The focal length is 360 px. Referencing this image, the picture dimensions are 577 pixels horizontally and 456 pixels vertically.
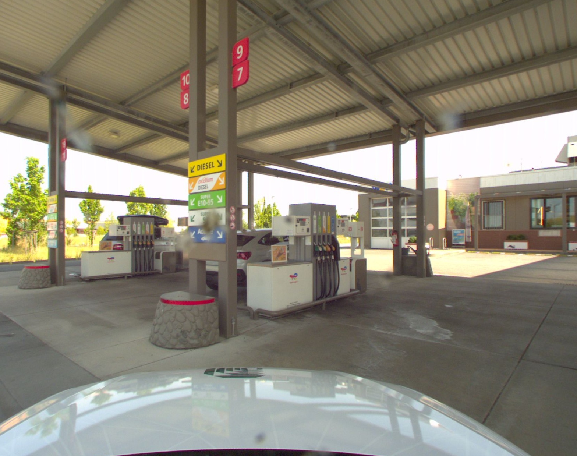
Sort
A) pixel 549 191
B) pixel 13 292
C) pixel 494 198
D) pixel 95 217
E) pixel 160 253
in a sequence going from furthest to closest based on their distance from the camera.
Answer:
pixel 95 217 → pixel 494 198 → pixel 549 191 → pixel 160 253 → pixel 13 292

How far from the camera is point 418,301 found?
25.4ft

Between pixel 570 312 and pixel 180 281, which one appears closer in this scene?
pixel 570 312

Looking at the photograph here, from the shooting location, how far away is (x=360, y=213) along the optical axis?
26564mm

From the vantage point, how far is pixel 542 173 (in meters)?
22.4

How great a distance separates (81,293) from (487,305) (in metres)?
8.93

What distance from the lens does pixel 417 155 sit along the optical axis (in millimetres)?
11590

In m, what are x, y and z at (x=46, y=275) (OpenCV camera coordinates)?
(-7.15, 1.39, 9.43)

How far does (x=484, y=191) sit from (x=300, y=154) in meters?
13.8

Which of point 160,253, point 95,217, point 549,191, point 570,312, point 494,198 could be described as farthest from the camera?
point 95,217

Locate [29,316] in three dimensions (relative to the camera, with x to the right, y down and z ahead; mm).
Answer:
(-4781, 1618, 5854)

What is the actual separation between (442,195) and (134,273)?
770 inches

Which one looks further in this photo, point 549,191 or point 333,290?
point 549,191

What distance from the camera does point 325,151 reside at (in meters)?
15.0

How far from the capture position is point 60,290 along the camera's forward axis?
8564 mm

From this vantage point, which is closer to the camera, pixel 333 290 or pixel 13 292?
pixel 333 290

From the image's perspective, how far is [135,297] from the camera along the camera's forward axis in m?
7.75

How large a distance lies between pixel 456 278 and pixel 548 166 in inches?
689

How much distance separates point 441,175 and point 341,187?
16.6 metres

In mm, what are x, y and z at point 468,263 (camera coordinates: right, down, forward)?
(6973, 1401, 15760)

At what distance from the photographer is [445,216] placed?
24484 mm

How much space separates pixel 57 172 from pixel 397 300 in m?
9.78

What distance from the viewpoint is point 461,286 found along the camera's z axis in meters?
9.72
